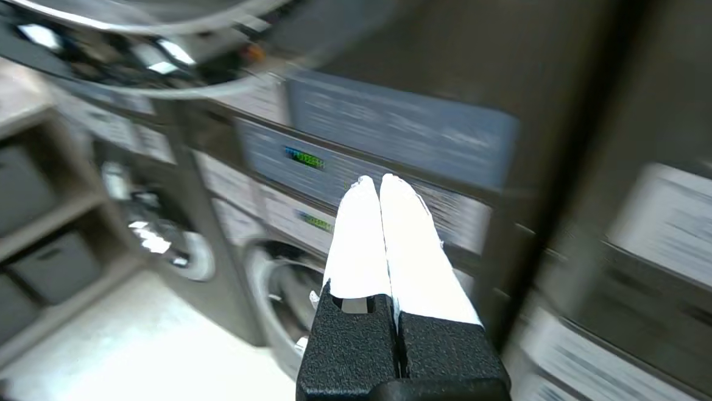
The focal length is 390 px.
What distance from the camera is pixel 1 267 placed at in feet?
4.561

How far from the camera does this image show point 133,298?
1735mm

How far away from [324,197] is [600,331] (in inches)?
15.36

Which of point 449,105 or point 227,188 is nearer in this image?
point 449,105

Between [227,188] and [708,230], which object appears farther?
[227,188]

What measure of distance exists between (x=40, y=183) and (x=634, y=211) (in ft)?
5.641

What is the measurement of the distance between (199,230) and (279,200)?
42.8 centimetres

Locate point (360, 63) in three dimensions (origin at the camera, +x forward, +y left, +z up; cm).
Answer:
(43.0, -0.4, 14.7)

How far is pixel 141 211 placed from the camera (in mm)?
1186

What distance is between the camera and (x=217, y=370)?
1466 millimetres

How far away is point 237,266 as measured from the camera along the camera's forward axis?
3.309ft

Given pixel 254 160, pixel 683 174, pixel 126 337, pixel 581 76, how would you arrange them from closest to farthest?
pixel 683 174 < pixel 581 76 < pixel 254 160 < pixel 126 337

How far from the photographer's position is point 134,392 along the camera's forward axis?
141.3cm

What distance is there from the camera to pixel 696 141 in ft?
0.955

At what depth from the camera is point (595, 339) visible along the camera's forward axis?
45.7cm

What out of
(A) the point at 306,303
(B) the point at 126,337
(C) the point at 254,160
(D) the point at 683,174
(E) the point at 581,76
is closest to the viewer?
(D) the point at 683,174

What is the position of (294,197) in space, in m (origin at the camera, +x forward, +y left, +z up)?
(0.653, 0.102, 0.005)

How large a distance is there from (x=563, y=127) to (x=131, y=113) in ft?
2.718

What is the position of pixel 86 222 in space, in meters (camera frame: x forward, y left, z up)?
(1.678, 1.170, -0.094)

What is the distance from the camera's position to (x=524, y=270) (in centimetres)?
53.5

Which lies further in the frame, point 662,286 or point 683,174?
point 662,286

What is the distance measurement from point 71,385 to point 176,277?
0.614 meters

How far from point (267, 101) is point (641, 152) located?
0.426 m
